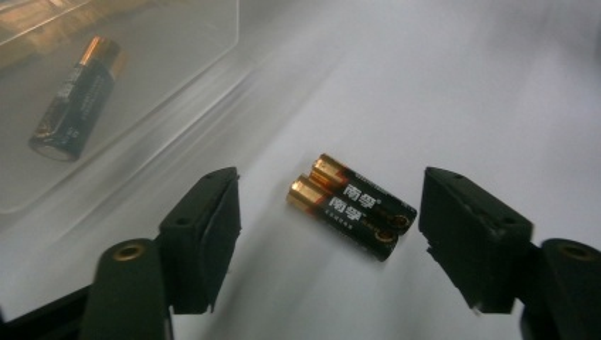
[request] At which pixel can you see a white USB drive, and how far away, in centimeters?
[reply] I can't see the white USB drive here.
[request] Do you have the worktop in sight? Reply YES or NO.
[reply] YES
